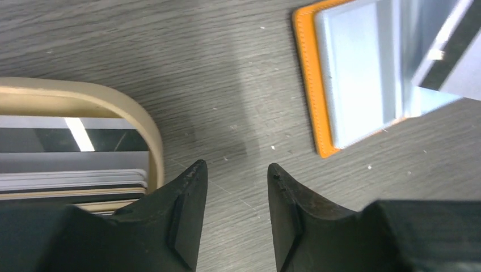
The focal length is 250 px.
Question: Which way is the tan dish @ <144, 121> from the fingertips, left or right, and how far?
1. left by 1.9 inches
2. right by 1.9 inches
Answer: 1. left by 1.9 inches

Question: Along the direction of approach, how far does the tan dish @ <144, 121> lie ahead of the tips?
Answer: 0.3 inches

